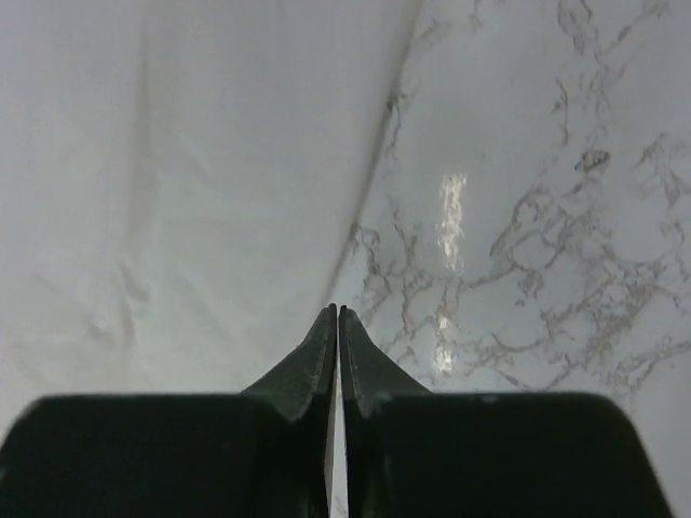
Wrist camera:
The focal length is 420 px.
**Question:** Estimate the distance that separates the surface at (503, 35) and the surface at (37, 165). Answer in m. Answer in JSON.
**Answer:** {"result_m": 0.201}

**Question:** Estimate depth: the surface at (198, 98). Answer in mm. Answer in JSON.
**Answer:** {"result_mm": 167}

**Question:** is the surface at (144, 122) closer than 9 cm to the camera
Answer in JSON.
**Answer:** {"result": false}

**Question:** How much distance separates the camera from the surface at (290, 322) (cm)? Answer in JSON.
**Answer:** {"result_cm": 19.2}

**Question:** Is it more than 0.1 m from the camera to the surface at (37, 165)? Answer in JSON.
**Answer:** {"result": true}

